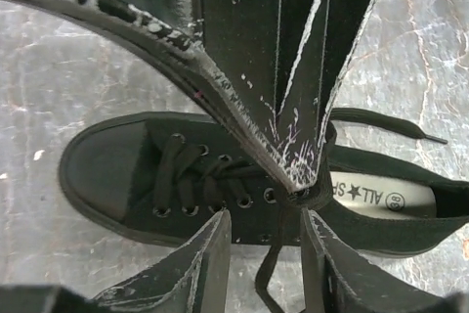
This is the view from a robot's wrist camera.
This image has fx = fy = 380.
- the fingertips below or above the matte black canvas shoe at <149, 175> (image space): below
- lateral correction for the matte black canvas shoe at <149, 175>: left
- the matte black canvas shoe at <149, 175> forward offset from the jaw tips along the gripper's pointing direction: 61 mm
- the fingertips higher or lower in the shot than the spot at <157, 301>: higher
